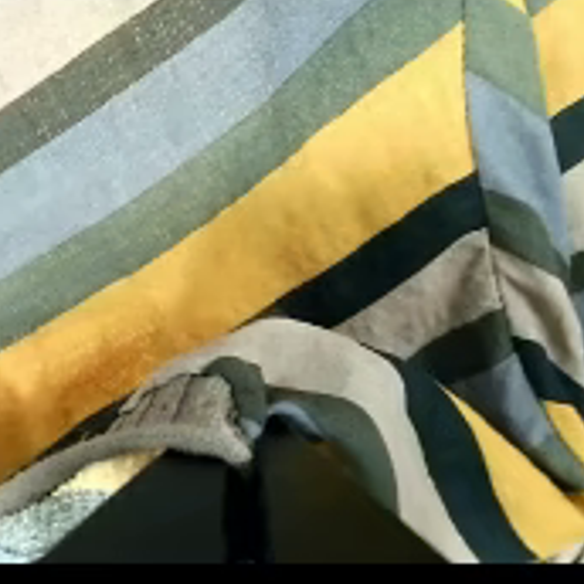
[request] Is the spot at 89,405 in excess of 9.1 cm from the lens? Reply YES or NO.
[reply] YES
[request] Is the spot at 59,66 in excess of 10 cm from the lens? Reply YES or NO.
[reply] YES
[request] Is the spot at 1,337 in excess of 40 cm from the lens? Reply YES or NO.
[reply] NO
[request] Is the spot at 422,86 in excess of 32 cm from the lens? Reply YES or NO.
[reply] NO
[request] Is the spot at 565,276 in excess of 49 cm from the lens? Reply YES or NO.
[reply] NO
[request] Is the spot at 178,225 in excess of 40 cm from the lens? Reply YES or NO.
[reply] NO
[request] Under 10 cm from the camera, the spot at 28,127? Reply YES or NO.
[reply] NO
